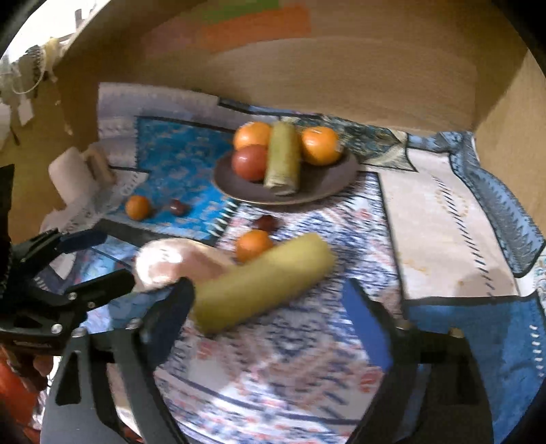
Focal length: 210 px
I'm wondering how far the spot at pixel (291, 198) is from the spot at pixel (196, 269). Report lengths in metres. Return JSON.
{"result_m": 0.121}
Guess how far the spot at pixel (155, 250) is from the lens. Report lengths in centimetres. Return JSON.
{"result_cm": 17.2}
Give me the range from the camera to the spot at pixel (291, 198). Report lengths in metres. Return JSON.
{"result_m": 0.221}
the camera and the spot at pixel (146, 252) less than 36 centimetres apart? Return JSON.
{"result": true}
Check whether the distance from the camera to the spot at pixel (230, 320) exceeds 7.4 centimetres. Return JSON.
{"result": true}
